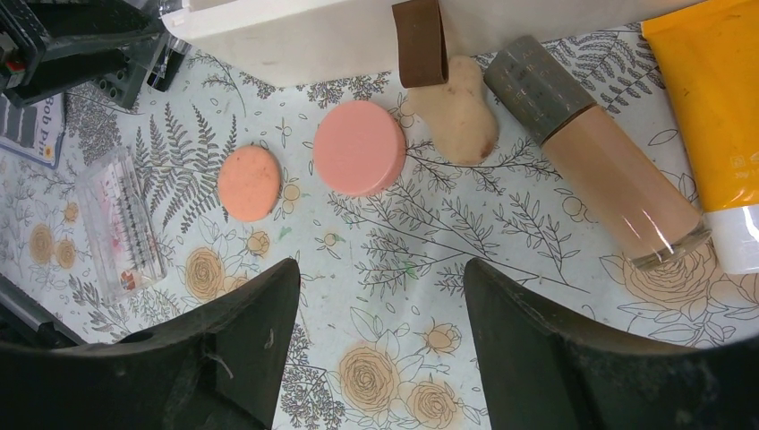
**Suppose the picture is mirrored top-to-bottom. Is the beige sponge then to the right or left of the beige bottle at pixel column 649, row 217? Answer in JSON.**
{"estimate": "left"}

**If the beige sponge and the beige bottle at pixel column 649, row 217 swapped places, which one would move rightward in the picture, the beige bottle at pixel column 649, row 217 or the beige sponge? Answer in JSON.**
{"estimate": "the beige sponge"}

